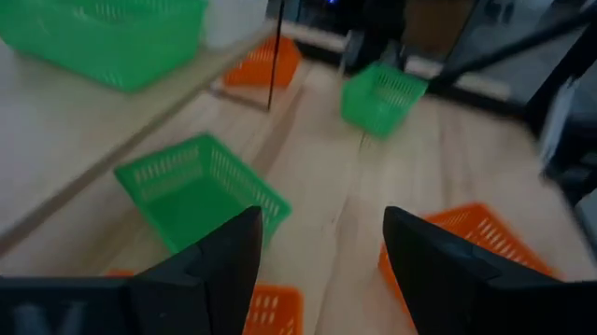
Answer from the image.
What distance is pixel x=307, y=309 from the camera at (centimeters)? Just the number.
29.3
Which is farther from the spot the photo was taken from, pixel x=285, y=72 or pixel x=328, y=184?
pixel x=285, y=72
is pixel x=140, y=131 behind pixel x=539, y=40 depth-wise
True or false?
false
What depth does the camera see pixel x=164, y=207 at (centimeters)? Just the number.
34.8
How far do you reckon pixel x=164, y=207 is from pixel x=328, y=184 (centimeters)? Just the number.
21.1
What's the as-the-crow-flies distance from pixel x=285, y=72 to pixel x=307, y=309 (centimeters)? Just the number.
43.0
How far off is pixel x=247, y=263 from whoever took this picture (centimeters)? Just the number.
8.6
